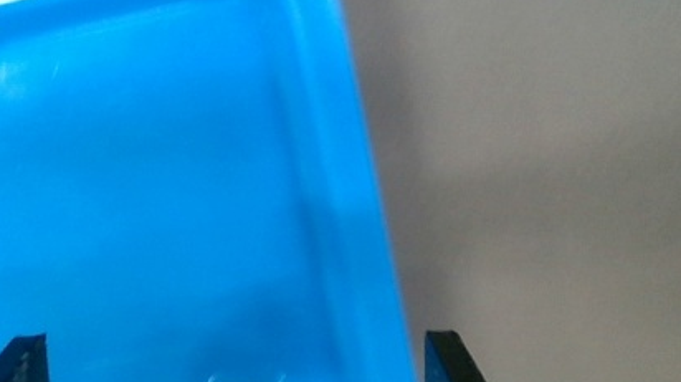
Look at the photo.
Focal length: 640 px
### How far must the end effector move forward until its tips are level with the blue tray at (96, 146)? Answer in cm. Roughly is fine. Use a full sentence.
Only counting the approach direction, the blue tray at (96, 146) is forward of the fingertip plane by 7 cm.

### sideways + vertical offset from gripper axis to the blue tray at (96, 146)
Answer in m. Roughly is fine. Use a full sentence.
The sideways and vertical offset from the gripper's axis to the blue tray at (96, 146) is 0.05 m to the left and 0.04 m up.

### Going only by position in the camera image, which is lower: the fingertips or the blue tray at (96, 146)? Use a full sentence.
In the camera image, the fingertips appear lower than the blue tray at (96, 146).

